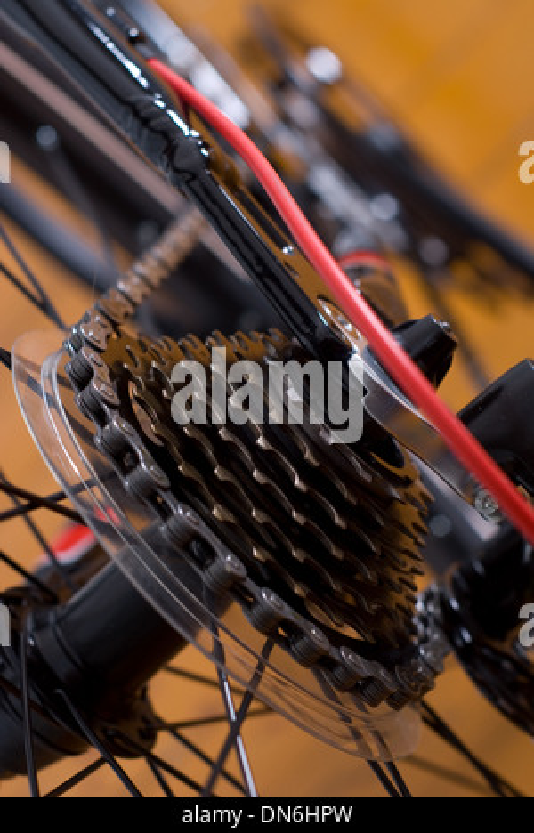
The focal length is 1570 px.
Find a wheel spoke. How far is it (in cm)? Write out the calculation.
Position in the image: (27, 716)
Endpoints: (25, 623), (34, 798)
Size in the image = sqrt((34 - 25)^2 + (798 - 623)^2) = 175 px
True size: about 4.9 cm
Distance = focal length * true size / size in the image = 1570 * 4.9 / 175 = 44.0 cm
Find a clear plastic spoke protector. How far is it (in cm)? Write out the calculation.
Position in the image: (177, 588)
Endpoints: (13, 353), (369, 759)
Size in the image = sqrt((369 - 13)^2 + (759 - 353)^2) = 540 px
True size: about 14.0 cm
Distance = focal length * true size / size in the image = 1570 * 14.0 / 540 = 40.7 cm
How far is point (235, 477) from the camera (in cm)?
41.2
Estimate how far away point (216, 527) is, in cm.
40.1
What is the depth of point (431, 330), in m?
0.411
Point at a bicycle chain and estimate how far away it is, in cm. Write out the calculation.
Position in the image: (276, 506)
Endpoints: (88, 314), (433, 684)
Size in the image = sqrt((433 - 88)^2 + (684 - 314)^2) = 506 px
True size: about 13.5 cm
Distance = focal length * true size / size in the image = 1570 * 13.5 / 506 = 41.9 cm
